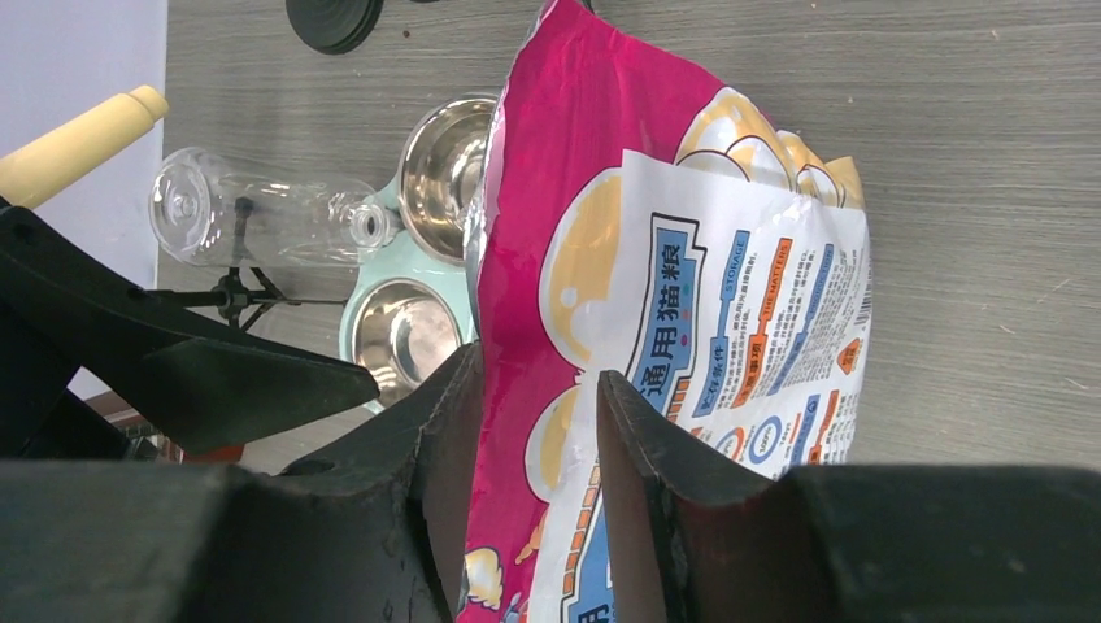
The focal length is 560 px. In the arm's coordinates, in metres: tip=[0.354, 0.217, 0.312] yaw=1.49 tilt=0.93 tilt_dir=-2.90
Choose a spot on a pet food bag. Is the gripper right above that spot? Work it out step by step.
Pet food bag: pixel (674, 273)
Where the gripper would land: (544, 376)
Gap right in the picture: about 0.027 m
Gap up in the picture: about 0.029 m
Picture right, in the arm's axes = (cos(yaw), sin(yaw)) = (cos(1.49), sin(1.49)) = (0.081, 0.997)
Picture up, in the arm's axes = (-sin(yaw), cos(yaw)) = (-0.997, 0.081)
Move = gap right * picture right + gap up * picture up = 0.027 * (0.081, 0.997) + 0.029 * (-0.997, 0.081) = (-0.027, 0.029) m
New position = tip + move = (0.354, 0.217) + (-0.027, 0.029) = (0.327, 0.246) m
Length of the move = sqrt((-0.027)^2 + 0.029^2) = 0.040 m
Lined up (within 0.02 m)? 0.040 >= 0.02, so no
